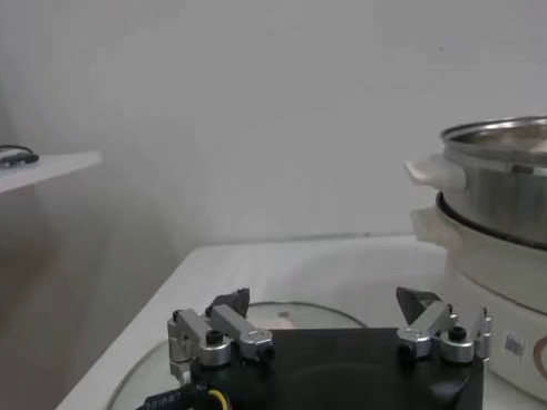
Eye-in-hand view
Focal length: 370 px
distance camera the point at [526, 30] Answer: It's about 55.5cm away.
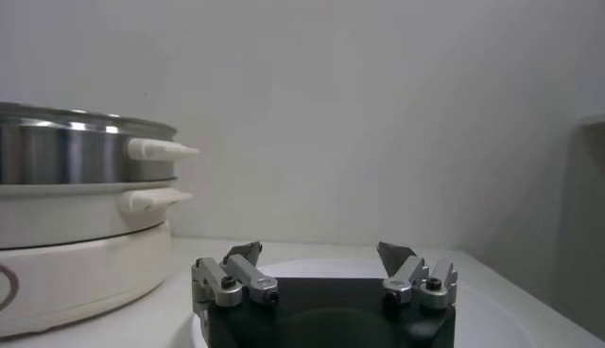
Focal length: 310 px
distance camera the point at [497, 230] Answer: It's about 69.3cm away.
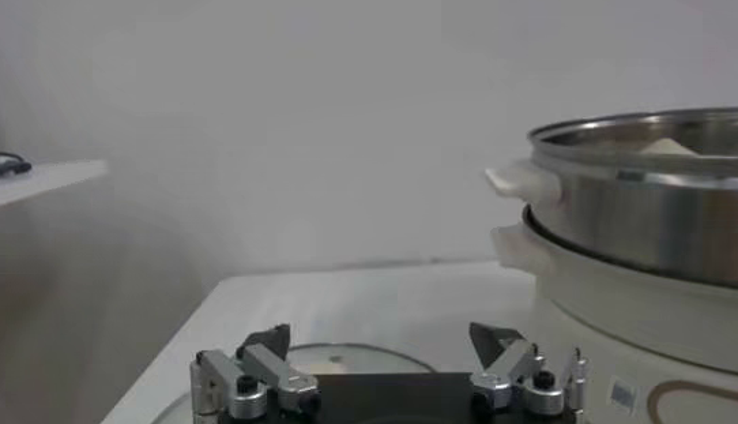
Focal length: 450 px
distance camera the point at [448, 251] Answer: It's about 70.8cm away.
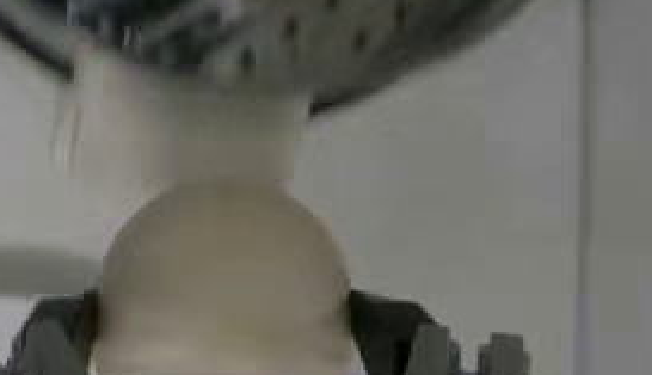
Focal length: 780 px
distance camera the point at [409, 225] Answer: It's about 52.2cm away.
